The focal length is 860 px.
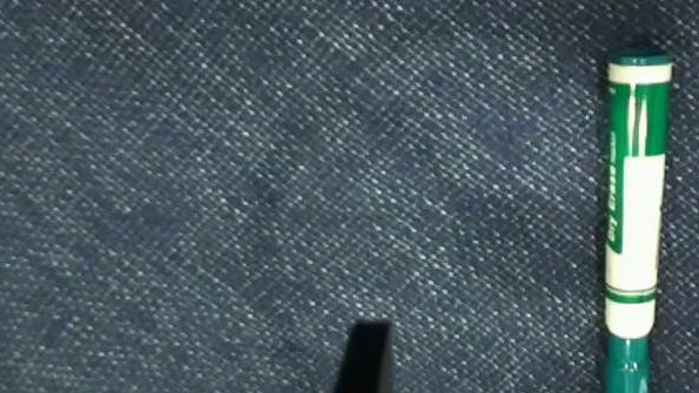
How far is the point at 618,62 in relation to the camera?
10.28 inches

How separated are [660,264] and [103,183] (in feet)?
0.652

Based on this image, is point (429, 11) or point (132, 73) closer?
point (429, 11)

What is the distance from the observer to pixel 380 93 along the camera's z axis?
291 mm

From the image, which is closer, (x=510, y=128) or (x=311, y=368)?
(x=510, y=128)

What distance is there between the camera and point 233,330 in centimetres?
32.8

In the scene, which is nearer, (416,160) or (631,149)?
(631,149)

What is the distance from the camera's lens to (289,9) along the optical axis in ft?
0.944

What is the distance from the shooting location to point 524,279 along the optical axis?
30.3 cm

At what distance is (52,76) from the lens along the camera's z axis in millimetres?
308

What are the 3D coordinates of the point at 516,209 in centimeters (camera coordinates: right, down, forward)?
(5.8, 0.4, 29.5)

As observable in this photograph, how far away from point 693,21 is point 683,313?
0.103 meters

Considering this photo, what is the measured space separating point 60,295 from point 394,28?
0.160 meters

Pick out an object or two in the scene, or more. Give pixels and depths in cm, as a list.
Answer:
- slim teal-and-green cylindrical marker (636, 218): 27.4 cm

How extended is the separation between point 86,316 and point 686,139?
0.747ft

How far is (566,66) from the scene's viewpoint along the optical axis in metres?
0.278

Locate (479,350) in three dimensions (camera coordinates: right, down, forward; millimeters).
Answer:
(49, 57, 315)

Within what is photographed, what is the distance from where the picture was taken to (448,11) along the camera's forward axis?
0.279m
